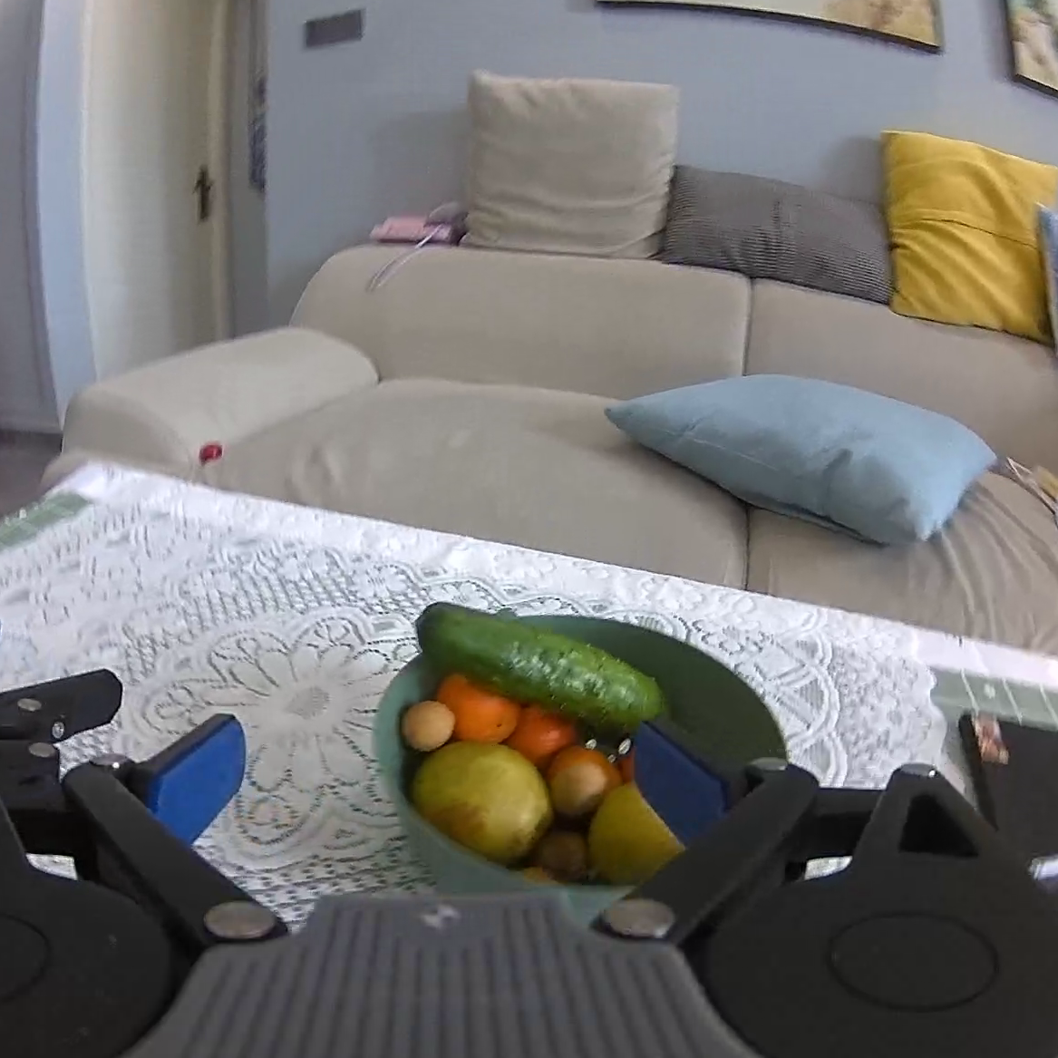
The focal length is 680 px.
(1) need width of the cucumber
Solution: 3.7 cm
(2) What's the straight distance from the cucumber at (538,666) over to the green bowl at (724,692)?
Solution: 10.8 cm
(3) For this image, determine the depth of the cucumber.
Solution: 32.6 cm
